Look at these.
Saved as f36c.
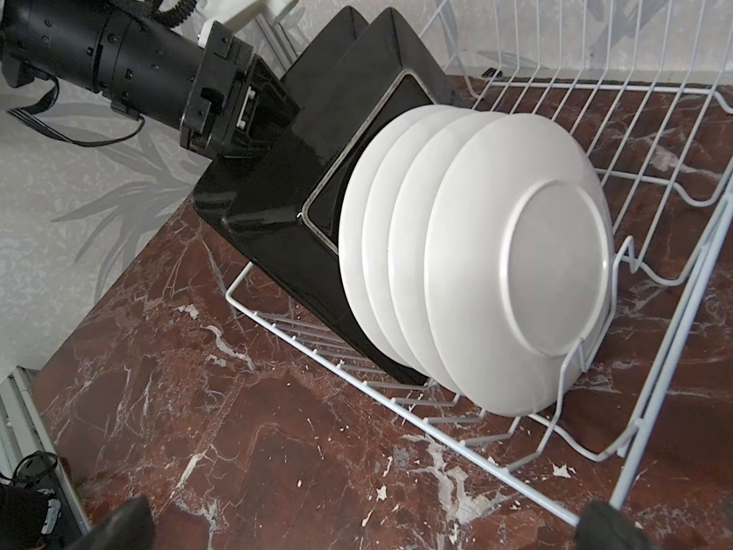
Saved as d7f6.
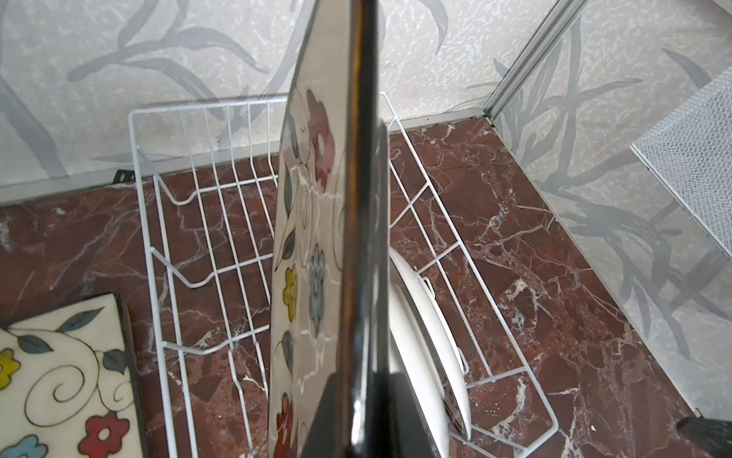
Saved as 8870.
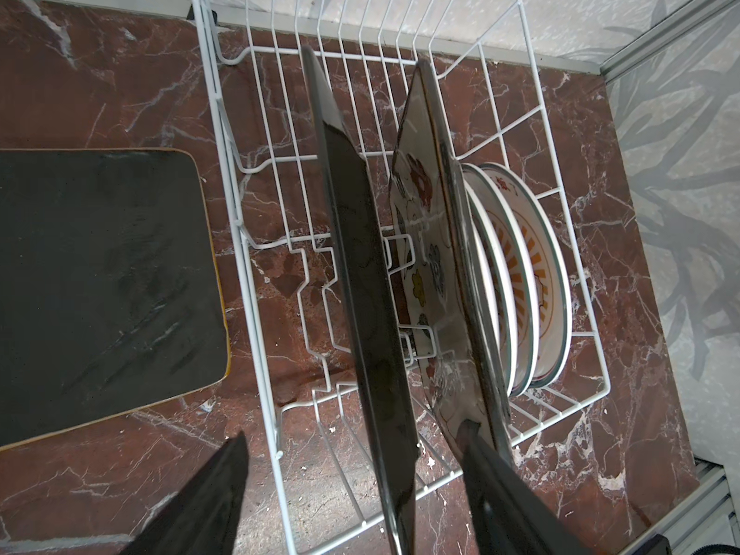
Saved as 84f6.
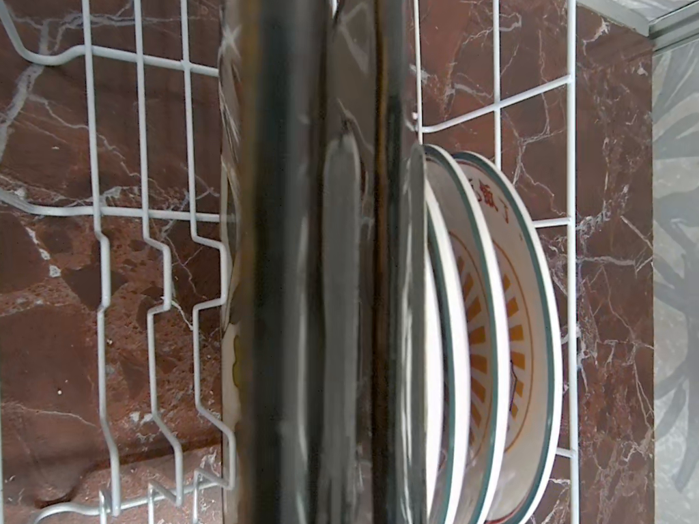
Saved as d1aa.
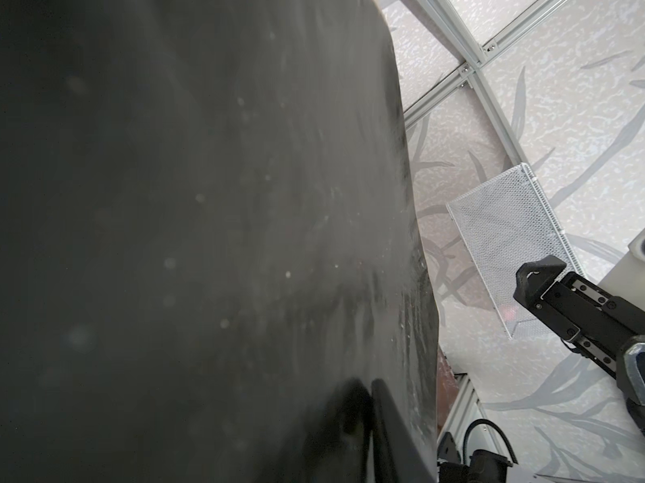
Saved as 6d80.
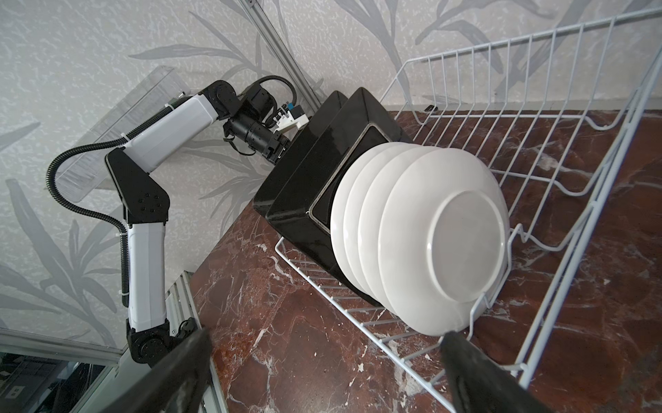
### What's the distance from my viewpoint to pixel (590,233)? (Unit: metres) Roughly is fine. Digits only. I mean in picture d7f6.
0.69

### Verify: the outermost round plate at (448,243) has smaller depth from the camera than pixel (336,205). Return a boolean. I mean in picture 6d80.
true

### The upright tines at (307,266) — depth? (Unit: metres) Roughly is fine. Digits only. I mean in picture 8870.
0.33

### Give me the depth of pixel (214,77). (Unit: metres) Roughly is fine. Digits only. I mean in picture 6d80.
0.69

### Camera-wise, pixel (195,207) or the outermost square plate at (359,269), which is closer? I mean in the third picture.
outermost square plate at (359,269)

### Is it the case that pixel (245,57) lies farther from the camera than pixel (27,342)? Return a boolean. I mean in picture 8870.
true

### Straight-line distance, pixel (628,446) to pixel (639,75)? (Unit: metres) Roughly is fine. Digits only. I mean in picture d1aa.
0.77

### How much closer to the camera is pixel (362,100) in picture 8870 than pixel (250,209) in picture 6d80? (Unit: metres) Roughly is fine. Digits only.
0.38

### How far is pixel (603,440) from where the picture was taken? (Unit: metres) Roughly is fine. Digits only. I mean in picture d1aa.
0.62

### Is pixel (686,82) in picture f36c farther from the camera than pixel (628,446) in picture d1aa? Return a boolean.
false

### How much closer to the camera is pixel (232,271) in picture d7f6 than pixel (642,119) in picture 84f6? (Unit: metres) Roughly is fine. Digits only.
0.18

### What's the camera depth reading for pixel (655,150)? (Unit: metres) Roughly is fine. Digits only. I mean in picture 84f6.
0.70

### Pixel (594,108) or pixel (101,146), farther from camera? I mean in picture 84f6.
pixel (594,108)

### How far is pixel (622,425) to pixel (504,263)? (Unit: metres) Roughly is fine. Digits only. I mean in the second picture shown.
0.26

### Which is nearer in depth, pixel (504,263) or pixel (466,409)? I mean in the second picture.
pixel (466,409)

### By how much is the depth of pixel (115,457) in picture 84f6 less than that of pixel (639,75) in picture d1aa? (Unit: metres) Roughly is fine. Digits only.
0.23

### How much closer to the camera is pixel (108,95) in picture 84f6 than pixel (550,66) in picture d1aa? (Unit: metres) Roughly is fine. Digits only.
0.30

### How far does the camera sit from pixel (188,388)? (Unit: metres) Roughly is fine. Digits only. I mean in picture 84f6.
0.28

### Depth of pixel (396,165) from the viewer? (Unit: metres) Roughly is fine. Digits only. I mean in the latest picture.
0.26

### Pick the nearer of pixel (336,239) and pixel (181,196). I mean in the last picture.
pixel (336,239)

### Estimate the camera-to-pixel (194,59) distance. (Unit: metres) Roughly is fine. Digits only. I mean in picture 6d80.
0.65

